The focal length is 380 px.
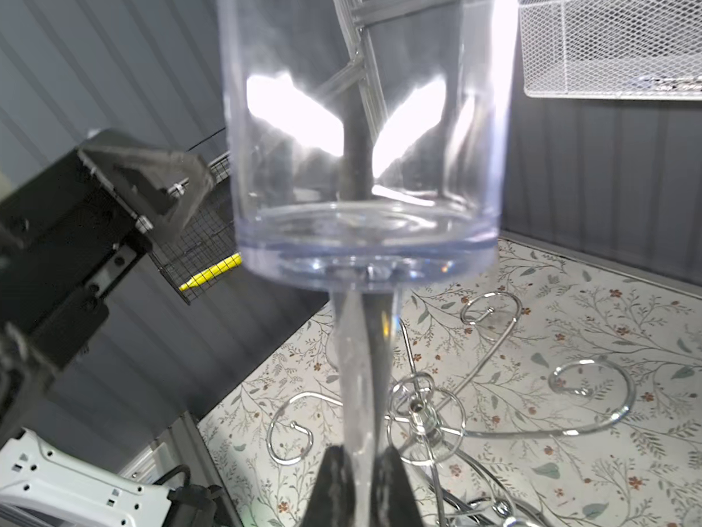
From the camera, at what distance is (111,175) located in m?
0.203

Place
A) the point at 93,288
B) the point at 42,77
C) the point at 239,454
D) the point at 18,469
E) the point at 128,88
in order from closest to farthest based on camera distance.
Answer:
the point at 93,288
the point at 18,469
the point at 42,77
the point at 128,88
the point at 239,454

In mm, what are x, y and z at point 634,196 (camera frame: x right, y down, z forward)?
(464, -104, 606)

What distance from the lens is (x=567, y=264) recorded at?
28.53 inches

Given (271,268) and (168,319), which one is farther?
(168,319)

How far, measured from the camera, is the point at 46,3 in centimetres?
53.4

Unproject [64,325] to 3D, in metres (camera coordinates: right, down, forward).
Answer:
(-0.137, 0.027, 0.190)

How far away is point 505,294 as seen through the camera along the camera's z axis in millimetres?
734

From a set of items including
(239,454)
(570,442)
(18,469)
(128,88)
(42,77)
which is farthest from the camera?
(239,454)

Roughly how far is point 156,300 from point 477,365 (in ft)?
1.959

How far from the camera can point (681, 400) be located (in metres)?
0.499

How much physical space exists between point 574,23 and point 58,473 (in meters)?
0.747

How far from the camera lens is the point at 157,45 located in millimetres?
621

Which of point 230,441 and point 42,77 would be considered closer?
point 42,77

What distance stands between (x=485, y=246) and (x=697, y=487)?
0.571 m

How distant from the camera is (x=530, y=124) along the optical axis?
2.201ft

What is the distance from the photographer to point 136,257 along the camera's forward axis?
23.6 centimetres

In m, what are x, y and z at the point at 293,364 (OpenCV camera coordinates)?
(-0.120, 0.197, 0.817)

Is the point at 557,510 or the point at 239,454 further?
the point at 239,454

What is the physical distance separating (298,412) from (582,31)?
69.3 cm

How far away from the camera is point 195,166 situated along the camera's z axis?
179 millimetres

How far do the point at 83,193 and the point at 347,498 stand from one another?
0.657 ft

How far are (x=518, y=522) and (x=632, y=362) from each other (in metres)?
0.278
